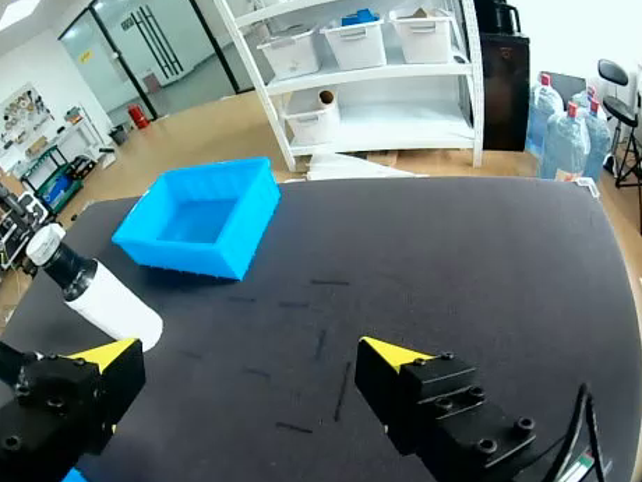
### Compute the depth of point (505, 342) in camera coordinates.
236 mm

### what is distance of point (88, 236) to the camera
554 mm

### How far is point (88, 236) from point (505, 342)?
816 mm

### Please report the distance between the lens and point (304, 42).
1185 mm

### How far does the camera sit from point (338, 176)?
1516 mm

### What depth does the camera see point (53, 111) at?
2654 mm

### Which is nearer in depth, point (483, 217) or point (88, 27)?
point (483, 217)

